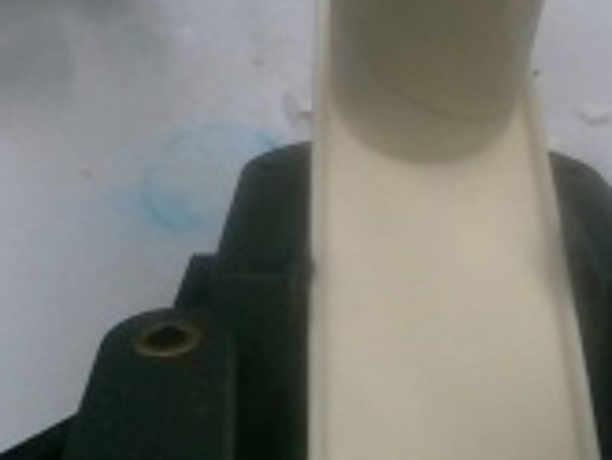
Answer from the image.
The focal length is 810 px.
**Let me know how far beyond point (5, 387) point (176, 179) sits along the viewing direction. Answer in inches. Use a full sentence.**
Point (176, 179) is more remote from the camera than point (5, 387) by 1.5 inches.

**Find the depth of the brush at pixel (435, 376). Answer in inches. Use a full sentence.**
In camera coordinates, the brush at pixel (435, 376) has a depth of 3.1 inches.

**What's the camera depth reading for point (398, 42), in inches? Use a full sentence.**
The camera is separated from point (398, 42) by 3.5 inches.

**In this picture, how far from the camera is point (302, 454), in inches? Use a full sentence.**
Looking through the camera, point (302, 454) is about 3.2 inches away.

